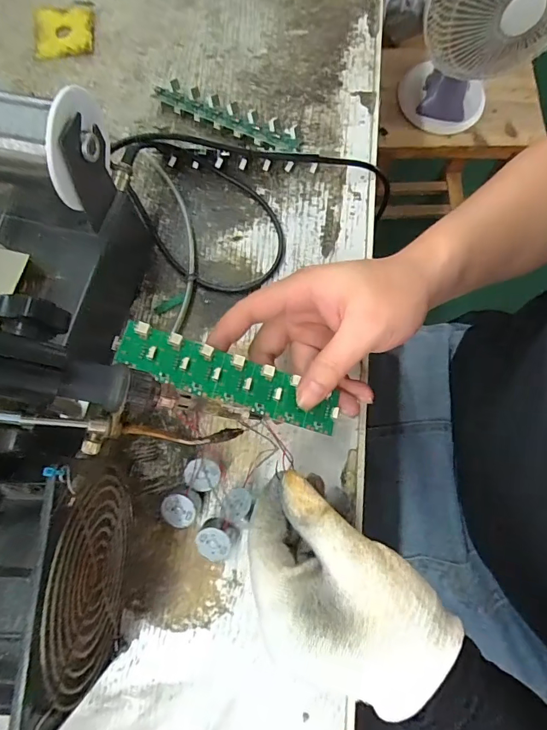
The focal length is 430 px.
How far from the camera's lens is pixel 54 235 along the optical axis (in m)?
0.279

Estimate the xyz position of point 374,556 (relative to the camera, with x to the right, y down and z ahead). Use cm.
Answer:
(5.1, 9.7, 22.0)

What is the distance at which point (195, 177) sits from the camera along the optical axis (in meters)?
0.367

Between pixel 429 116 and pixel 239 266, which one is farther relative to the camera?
pixel 429 116

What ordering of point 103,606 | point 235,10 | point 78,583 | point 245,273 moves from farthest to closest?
point 235,10 → point 245,273 → point 103,606 → point 78,583

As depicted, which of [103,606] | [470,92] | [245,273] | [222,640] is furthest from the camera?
[470,92]

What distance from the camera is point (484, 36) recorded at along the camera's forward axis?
1.821ft

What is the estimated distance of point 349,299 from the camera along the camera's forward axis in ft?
0.834

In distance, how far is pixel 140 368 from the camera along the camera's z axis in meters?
0.246

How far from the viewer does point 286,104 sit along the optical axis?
384mm

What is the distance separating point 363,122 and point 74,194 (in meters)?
0.264

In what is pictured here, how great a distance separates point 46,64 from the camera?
396 millimetres

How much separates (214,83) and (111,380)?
333 mm

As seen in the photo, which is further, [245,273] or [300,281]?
[245,273]

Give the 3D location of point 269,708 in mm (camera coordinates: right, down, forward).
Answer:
(-3, 213, 272)

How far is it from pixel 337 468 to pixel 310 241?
182 mm

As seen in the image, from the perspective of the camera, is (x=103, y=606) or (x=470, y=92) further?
(x=470, y=92)

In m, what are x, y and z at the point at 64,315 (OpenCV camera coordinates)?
(-0.097, -0.023, 0.199)

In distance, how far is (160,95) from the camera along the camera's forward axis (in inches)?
14.83

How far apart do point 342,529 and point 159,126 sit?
1.200 feet

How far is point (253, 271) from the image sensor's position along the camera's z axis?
1.139 ft

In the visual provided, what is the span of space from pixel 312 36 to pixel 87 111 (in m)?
0.271

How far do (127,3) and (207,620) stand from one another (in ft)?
1.805
